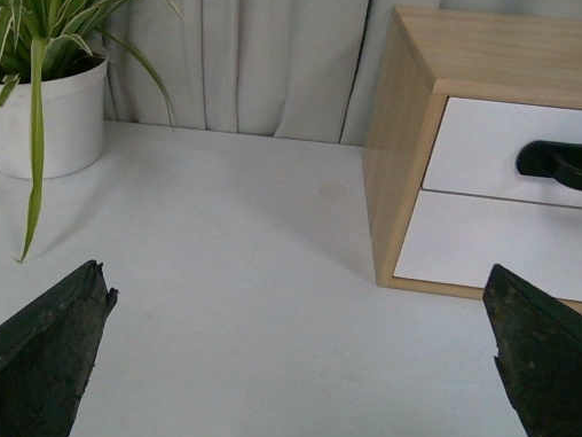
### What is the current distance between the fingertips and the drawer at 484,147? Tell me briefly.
Approximately 31.8 centimeters.

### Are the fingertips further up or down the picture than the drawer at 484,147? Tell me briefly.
The fingertips are further down in the picture.

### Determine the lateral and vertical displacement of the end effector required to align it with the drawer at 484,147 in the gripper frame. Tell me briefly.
You'd move 17.8 centimeters right and 7.9 centimeters down.

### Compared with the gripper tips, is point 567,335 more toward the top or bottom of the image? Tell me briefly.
Point 567,335 is nearer the bottom of the image than the gripper tips.

